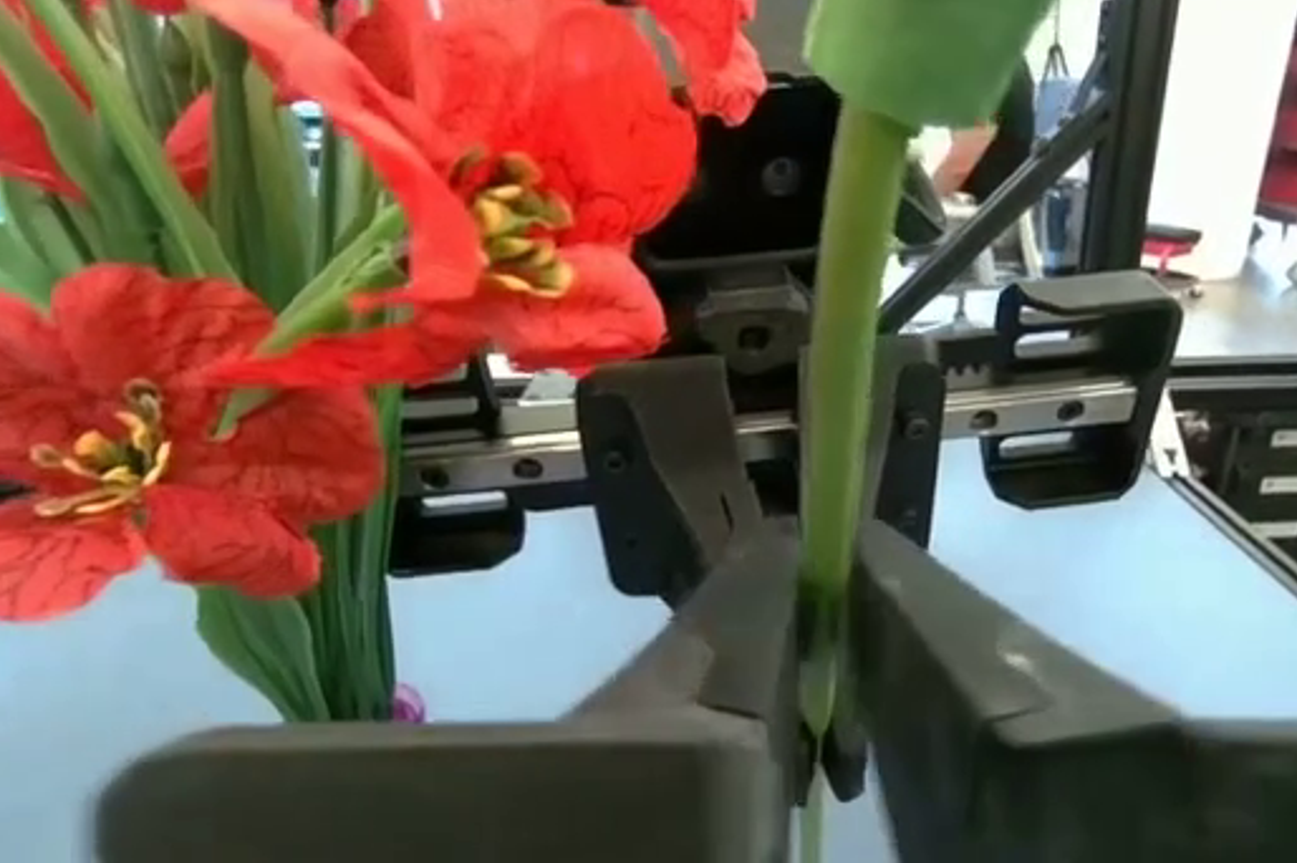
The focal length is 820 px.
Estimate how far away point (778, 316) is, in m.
0.174
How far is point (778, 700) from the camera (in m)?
0.066
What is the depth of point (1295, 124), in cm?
398.1
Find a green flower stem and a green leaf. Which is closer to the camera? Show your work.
Green flower stem: at (874, 140), depth ≈ 6.5 cm
Green leaf: at (251, 632), depth ≈ 13.4 cm
Depths: 6.5 < 13.4
Answer: green flower stem
